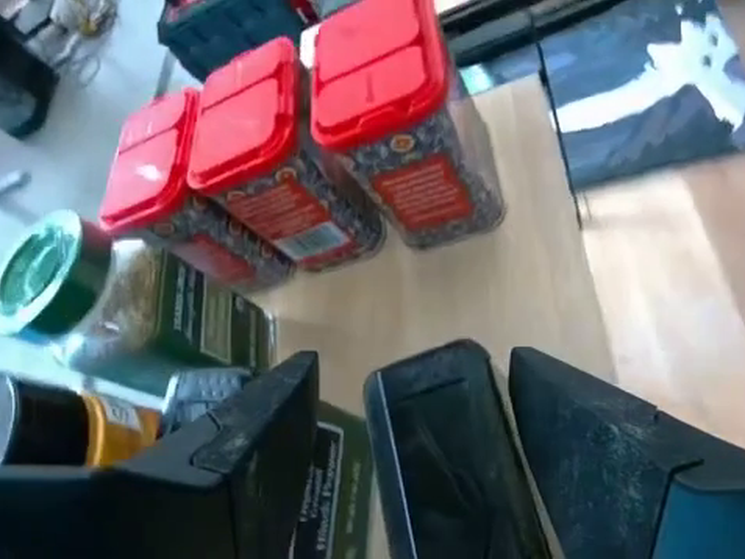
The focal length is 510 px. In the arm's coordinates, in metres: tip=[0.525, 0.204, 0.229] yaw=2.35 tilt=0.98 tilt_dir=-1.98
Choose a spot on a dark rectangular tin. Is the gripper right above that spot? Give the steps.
Dark rectangular tin: at (447, 450)
Spot straight below the gripper: (423, 373)
Error right in the picture ≈ 0.004 m
Error up in the picture ≈ -0.017 m
Picture right, in the arm's axes = (cos(yaw), sin(yaw)) = (cos(2.35), sin(2.35)) = (-0.703, 0.711)
Picture up, in the arm's axes = (-sin(yaw), cos(yaw)) = (-0.711, -0.703)
Move = error right × picture right + error up × picture up = 0.004 × (-0.703, 0.711) + (-0.017) × (-0.711, -0.703) = (0.009, 0.015) m
New position = tip + move = (0.525, 0.204) + (0.009, 0.015) = (0.534, 0.219) m
Distance to move = √(0.009² + 0.015²) = 0.017 m
Lined up (within 0.02 m)? 0.017 < 0.02, so yes
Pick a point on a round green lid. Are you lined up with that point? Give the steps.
Round green lid: at (55, 286)
Spot straight below the gripper: (423, 373)
Error right in the picture ≈ -0.106 m
Error up in the picture ≈ 0.038 m
Picture right, in the arm's axes = (cos(yaw), sin(yaw)) = (cos(2.35), sin(2.35)) = (-0.703, 0.711)
Picture up, in the arm's axes = (-sin(yaw), cos(yaw)) = (-0.711, -0.703)
Move = error right × picture right + error up × picture up = -0.106 × (-0.703, 0.711) + 0.038 × (-0.711, -0.703) = (0.047, -0.102) m
New position = tip + move = (0.525, 0.204) + (0.047, -0.102) = (0.572, 0.102) m
Distance to move = √(0.047² + (-0.102)²) = 0.112 m
Lined up (within 0.02 m)? 0.112 ≥ 0.02, so no
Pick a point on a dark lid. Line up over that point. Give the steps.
Dark lid: at (17, 422)
Spot straight below the gripper: (423, 373)
Error right in the picture ≈ -0.104 m
Error up in the picture ≈ -0.004 m
Picture right, in the arm's axes = (cos(yaw), sin(yaw)) = (cos(2.35), sin(2.35)) = (-0.703, 0.711)
Picture up, in the arm's axes = (-sin(yaw), cos(yaw)) = (-0.711, -0.703)
Move = error right × picture right + error up × picture up = -0.104 × (-0.703, 0.711) + (-0.004) × (-0.711, -0.703) = (0.076, -0.071) m
New position = tip + move = (0.525, 0.204) + (0.076, -0.071) = (0.601, 0.133) m
Distance to move = √(0.076² + (-0.071)²) = 0.104 m
Already lined up (within 0.02 m)? 0.104 ≥ 0.02, so no
